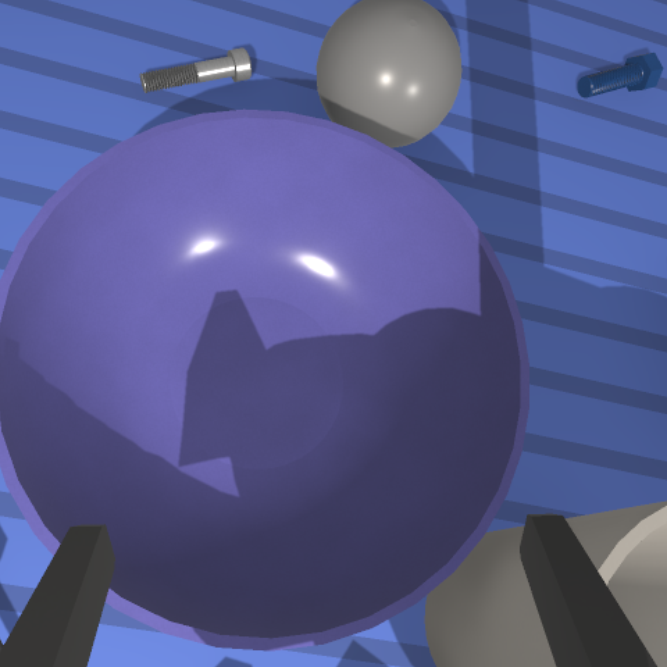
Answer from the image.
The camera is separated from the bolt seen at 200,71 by 25.2 cm.
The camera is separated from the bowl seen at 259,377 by 23.2 cm.
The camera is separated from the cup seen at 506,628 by 15.9 cm.
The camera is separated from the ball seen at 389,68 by 22.2 cm.
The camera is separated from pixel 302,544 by 20.8 cm.
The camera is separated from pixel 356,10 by 22.9 cm.
